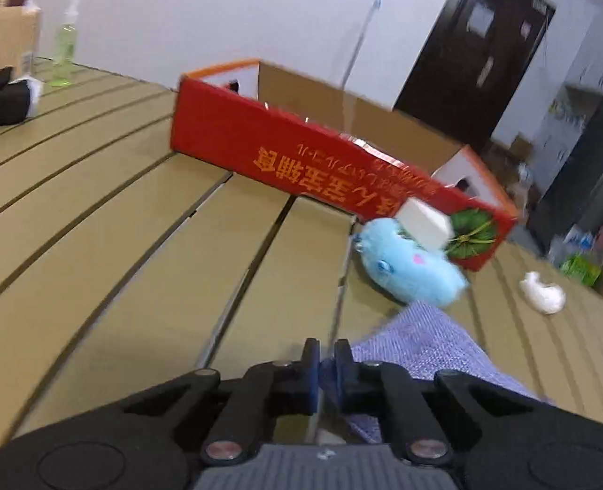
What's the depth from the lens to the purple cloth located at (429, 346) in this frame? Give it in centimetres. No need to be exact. 17
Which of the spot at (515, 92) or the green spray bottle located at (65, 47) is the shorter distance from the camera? green spray bottle located at (65, 47)
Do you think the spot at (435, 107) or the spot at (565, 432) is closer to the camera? spot at (565, 432)
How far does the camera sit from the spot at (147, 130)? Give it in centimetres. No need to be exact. 33
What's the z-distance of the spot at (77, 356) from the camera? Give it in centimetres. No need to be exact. 13
